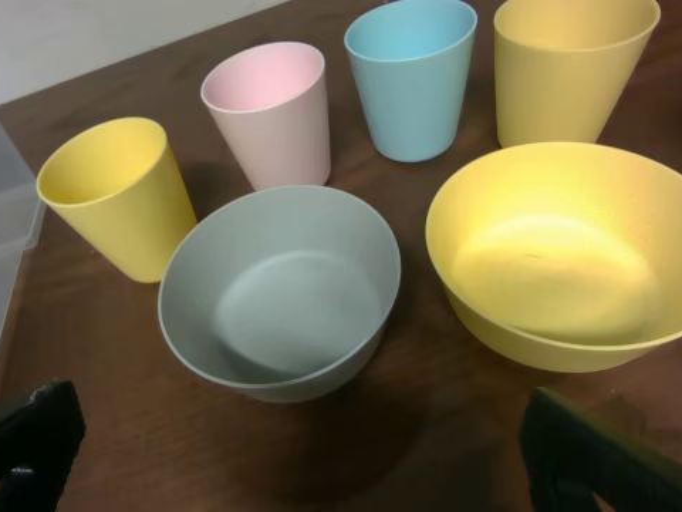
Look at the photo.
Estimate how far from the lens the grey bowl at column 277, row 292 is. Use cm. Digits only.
26.8
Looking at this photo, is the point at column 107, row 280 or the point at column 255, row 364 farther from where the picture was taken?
point at column 107, row 280
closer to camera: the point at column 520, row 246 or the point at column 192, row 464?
point at column 192, row 464
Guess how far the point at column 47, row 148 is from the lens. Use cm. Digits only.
42.3
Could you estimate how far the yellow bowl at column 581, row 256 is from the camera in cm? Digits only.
25.5
